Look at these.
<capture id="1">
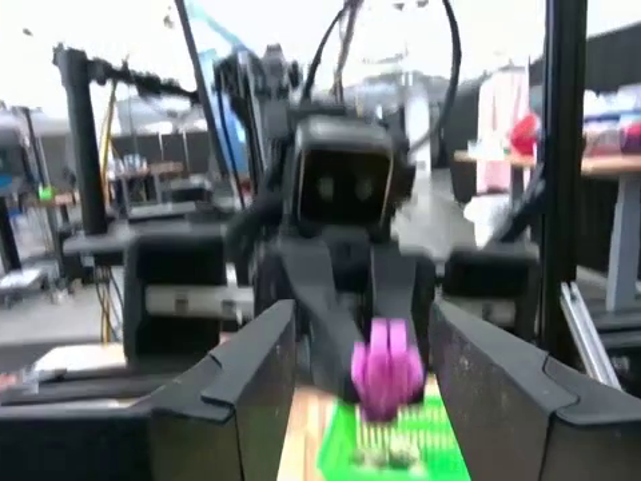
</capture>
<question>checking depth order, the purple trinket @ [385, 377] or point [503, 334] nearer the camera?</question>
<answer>point [503, 334]</answer>
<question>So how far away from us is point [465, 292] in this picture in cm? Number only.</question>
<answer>21.1</answer>
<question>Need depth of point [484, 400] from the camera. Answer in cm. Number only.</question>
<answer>7.7</answer>
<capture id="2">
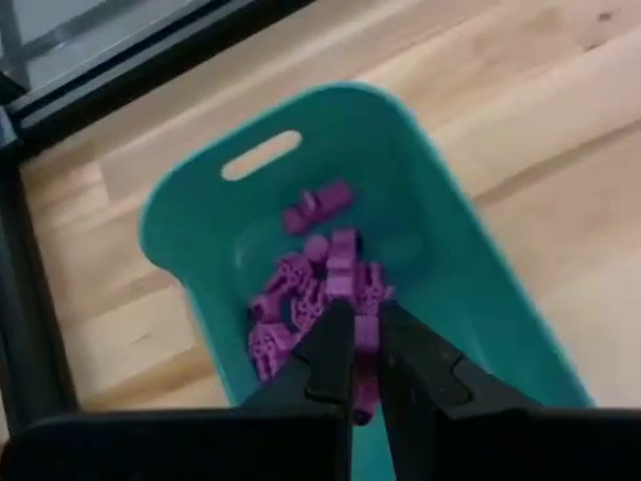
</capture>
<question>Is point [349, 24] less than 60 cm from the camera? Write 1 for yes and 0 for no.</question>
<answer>1</answer>
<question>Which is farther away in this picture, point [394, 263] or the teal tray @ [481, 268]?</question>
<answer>point [394, 263]</answer>
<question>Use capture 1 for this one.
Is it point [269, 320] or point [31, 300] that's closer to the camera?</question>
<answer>point [269, 320]</answer>
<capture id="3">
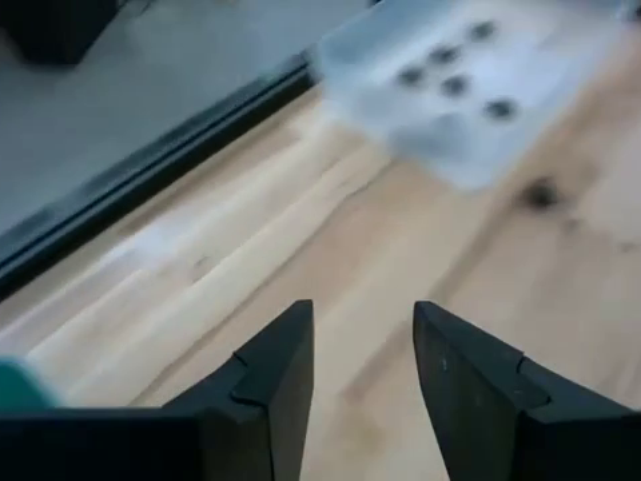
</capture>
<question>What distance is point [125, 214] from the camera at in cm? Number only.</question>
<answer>35.7</answer>
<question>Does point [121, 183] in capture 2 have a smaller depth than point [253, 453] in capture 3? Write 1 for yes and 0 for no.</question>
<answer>0</answer>
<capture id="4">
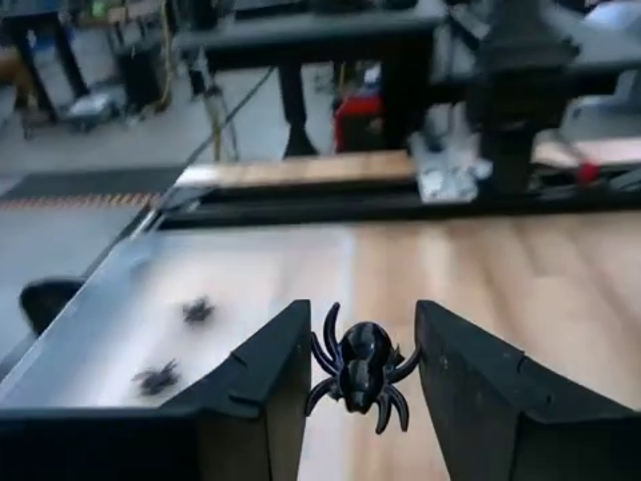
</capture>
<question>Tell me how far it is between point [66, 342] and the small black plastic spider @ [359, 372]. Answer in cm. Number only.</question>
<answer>24.9</answer>
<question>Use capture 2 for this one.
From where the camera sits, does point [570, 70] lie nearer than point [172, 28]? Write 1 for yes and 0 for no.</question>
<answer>1</answer>
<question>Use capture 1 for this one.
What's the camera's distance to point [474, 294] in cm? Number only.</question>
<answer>21.1</answer>
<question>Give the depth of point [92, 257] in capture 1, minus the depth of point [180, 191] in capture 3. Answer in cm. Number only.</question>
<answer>53.7</answer>
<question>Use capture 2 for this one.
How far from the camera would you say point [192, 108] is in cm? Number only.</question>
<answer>23.3</answer>
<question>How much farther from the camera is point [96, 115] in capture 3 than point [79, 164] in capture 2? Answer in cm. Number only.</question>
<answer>160.8</answer>
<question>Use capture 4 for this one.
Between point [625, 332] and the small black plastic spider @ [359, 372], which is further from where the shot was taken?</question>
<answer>point [625, 332]</answer>
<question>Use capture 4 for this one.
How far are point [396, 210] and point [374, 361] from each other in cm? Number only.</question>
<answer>35.8</answer>
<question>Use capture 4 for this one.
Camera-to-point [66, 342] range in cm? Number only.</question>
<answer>27.4</answer>
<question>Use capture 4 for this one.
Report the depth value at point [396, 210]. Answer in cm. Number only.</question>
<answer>44.5</answer>
